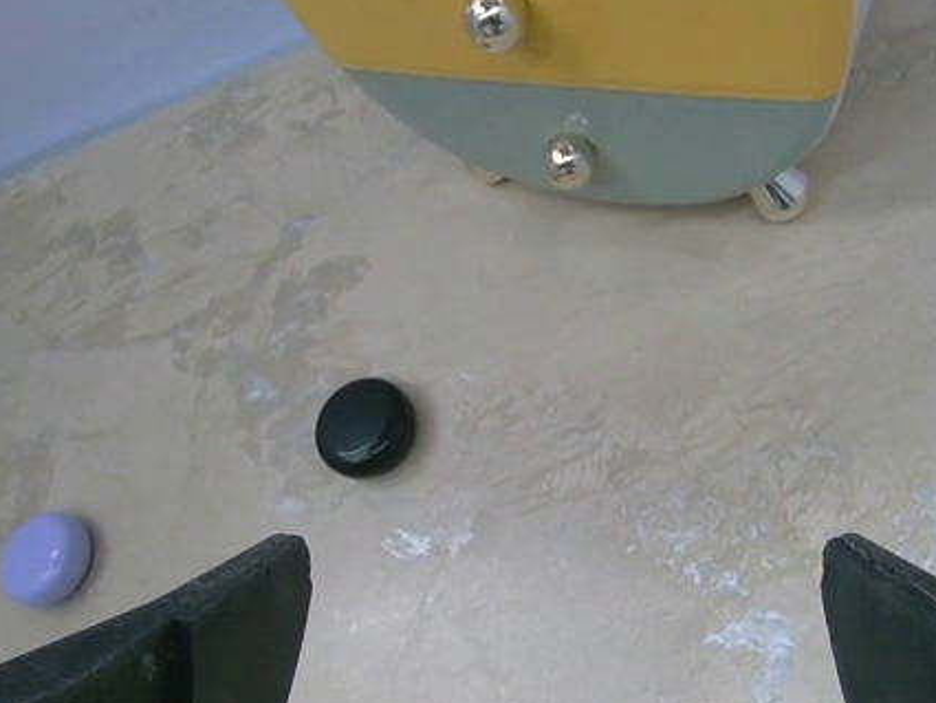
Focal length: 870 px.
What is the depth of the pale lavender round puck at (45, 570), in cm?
44.0
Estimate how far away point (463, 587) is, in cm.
37.5
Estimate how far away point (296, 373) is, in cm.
44.9
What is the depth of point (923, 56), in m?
0.39
